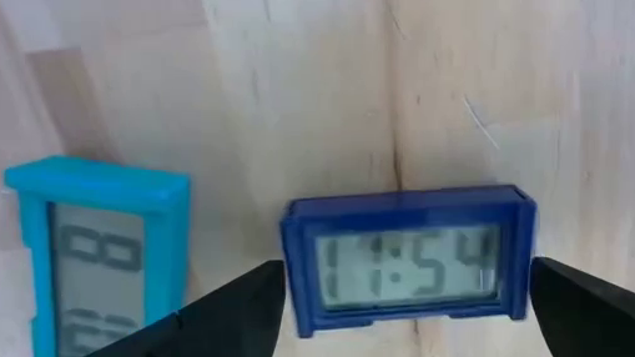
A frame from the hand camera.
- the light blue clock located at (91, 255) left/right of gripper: left
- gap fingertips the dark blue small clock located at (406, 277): 0.4 centimeters
